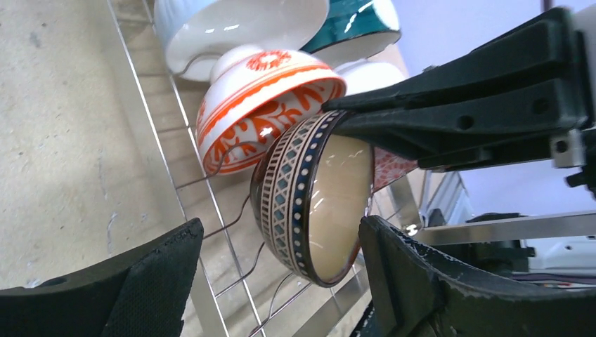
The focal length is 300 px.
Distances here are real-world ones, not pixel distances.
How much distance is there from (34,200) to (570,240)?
1.776 ft

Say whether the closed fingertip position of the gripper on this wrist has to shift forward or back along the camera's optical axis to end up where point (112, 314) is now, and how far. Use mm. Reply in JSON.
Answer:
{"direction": "back", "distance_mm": 72}

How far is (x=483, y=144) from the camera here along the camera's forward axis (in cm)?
17.4

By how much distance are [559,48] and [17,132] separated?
0.980ft

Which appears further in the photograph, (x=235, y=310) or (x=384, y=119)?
(x=235, y=310)

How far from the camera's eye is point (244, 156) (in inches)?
8.00

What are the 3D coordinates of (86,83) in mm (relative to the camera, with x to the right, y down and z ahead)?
(-155, -63, 214)

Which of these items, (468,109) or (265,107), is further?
(265,107)

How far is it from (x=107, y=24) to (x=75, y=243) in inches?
6.57

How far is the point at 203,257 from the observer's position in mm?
247

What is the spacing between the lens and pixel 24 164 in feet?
0.593

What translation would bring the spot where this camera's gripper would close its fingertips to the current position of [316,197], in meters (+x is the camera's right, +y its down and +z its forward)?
(0.017, -0.008, 0.052)

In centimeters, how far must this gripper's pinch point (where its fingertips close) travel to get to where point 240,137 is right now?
6.8

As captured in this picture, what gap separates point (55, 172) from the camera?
0.191 meters

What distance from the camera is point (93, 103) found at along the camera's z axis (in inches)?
8.44

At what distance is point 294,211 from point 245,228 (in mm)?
143

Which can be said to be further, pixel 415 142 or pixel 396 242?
pixel 415 142

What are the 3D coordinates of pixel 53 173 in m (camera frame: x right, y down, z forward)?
(-0.158, 0.001, 0.190)

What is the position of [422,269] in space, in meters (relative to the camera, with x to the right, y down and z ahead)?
(0.034, 0.028, 0.085)

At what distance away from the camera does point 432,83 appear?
170mm

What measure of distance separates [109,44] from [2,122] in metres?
0.092

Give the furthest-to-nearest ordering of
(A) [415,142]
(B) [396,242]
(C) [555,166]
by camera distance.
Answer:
1. (A) [415,142]
2. (C) [555,166]
3. (B) [396,242]

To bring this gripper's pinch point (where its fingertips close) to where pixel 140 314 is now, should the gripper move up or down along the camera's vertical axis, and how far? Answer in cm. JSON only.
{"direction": "down", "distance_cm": 1.8}

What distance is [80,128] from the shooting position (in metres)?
0.205

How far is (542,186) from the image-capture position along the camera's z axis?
64.6 cm

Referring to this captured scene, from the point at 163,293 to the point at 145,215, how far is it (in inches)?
5.37

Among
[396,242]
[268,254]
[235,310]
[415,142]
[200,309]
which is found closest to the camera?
[396,242]
